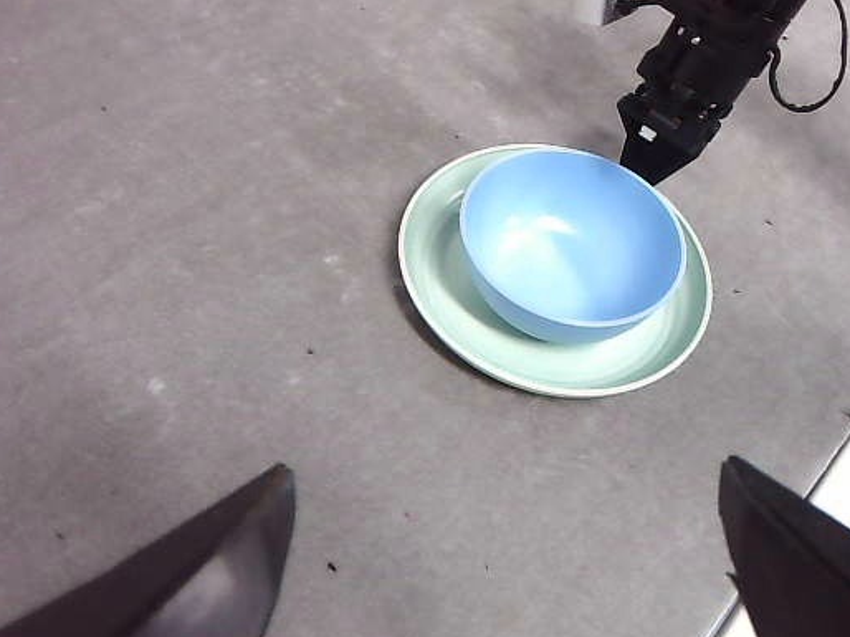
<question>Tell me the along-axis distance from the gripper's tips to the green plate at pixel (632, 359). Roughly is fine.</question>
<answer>To be level with the green plate, the gripper must still advance 32 cm.</answer>
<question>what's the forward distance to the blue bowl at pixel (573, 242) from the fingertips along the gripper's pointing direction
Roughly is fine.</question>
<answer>The axial distance from the jaws to the blue bowl is 38 cm.</answer>
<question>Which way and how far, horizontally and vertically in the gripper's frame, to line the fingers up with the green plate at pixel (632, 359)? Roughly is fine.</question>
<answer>To center the green plate at pixel (632, 359) on the tool axis, the gripper moves 8 cm right and 13 cm down.</answer>
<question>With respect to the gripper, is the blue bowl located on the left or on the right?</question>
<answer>Measured against the claw, the blue bowl lies right.</answer>
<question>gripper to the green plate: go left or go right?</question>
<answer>The side of the gripper that the green plate is on is the right.</answer>
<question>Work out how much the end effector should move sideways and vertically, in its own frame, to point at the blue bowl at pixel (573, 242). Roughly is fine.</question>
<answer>To line the gripper up with the blue bowl at pixel (573, 242) in its own frame, it should move 4 cm right and 7 cm down.</answer>
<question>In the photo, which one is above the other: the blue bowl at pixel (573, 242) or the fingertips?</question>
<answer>In the photo, the blue bowl at pixel (573, 242) is above the fingertips.</answer>
